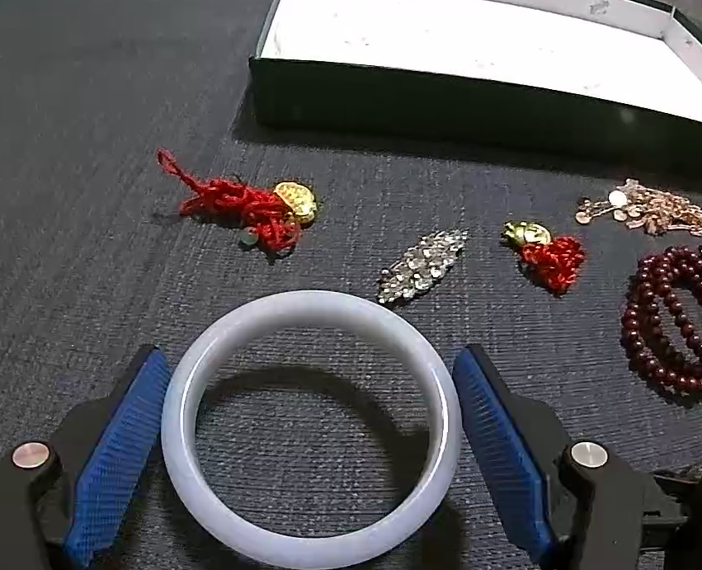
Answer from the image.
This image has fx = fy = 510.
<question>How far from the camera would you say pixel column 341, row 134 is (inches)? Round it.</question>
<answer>It's roughly 9 inches from the lens.</answer>
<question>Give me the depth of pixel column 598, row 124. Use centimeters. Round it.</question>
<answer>Estimated at 21 centimeters.</answer>
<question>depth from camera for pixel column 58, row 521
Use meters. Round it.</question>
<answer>Close to 0.06 meters.</answer>
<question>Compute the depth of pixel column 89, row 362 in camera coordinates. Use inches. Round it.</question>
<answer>6 inches or so.</answer>
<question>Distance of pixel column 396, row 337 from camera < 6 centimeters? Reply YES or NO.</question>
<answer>NO</answer>
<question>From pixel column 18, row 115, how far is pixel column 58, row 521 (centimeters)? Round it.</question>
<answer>Estimated: 24 centimeters.</answer>
